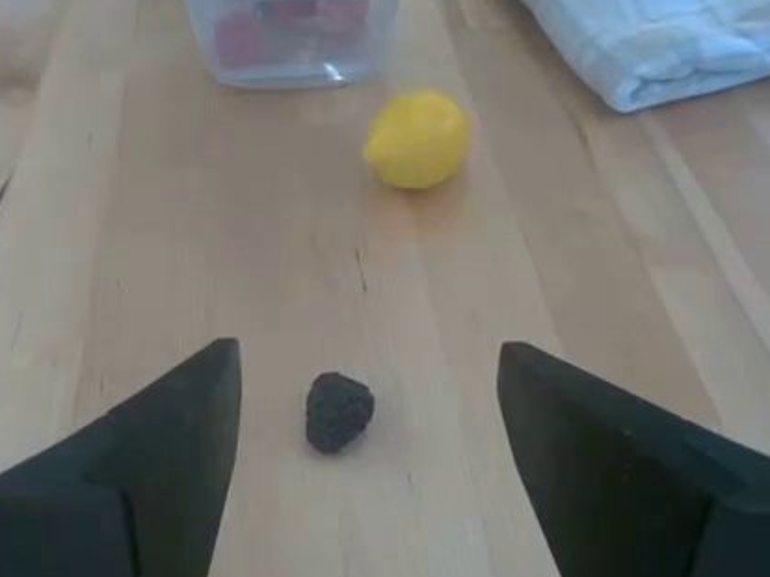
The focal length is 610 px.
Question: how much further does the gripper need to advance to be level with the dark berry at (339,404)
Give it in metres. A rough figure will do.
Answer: about 0.09 meters

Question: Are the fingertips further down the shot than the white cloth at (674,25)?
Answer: yes

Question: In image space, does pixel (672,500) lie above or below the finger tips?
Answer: below

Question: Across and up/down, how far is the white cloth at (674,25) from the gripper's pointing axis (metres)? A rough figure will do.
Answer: right by 0.17 meters, then up by 0.07 meters

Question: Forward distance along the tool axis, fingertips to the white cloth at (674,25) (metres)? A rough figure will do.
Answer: about 0.24 meters

